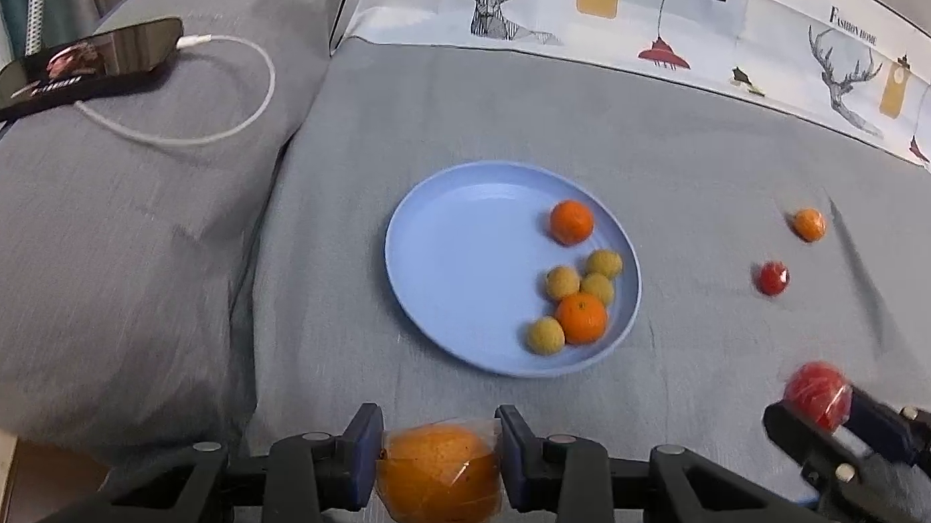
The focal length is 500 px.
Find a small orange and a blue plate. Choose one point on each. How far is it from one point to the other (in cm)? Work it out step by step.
Small orange: at (583, 315), depth: about 33.9 cm
Blue plate: at (472, 251), depth: about 38.8 cm
Difference across the image: about 8.9 cm
Depth difference = 38.8 - 33.9 = 4.9 cm
Distance = sqrt(difference across the image^2 + depth difference^2) = sqrt(8.9^2 + 4.9^2) = 10.2 cm
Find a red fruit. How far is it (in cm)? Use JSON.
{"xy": [817, 387], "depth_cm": 14.8}
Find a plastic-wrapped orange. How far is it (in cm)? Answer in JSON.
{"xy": [438, 475], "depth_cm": 12.4}
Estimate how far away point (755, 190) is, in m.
0.47
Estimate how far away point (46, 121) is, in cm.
22.2
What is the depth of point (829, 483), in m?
0.12
